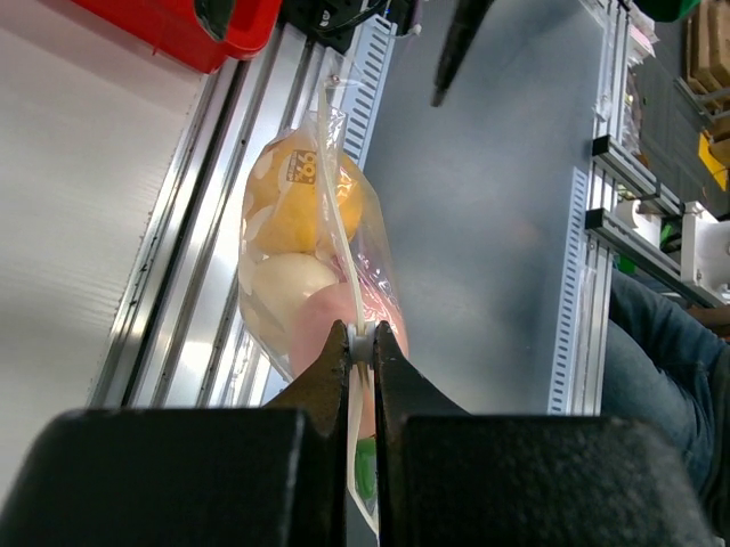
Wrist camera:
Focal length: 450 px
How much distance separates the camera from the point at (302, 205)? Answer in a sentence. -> It's roughly 188 mm from the lens.
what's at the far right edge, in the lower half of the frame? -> It's part of a person's leg in blue jeans.
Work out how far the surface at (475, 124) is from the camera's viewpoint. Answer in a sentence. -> That's 526 mm.
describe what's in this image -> A dark two-fingered gripper is holding a clear plastic bag of colourful rounded items by its closure, above a work area with metal rails and grey panels.
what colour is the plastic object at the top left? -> It's red.
